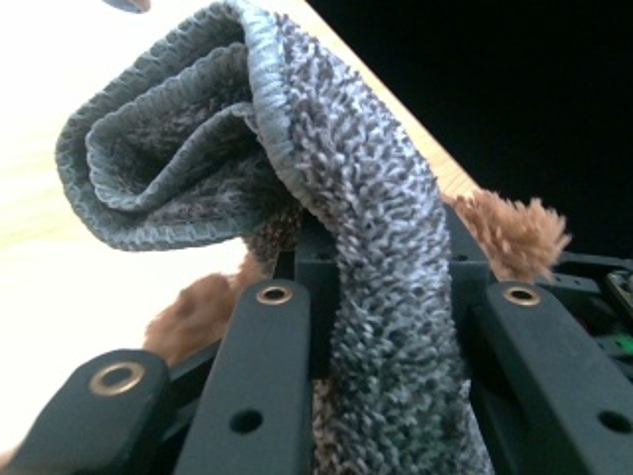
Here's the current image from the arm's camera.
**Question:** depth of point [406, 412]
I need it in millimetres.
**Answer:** 75 mm

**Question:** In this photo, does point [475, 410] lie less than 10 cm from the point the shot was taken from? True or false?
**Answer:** true

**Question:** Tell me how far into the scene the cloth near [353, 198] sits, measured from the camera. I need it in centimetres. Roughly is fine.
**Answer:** 8 cm

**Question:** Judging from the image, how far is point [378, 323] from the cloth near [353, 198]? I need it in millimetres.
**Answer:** 23 mm

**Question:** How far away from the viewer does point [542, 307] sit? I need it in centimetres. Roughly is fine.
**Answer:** 7 cm

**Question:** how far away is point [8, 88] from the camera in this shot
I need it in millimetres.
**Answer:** 250 mm

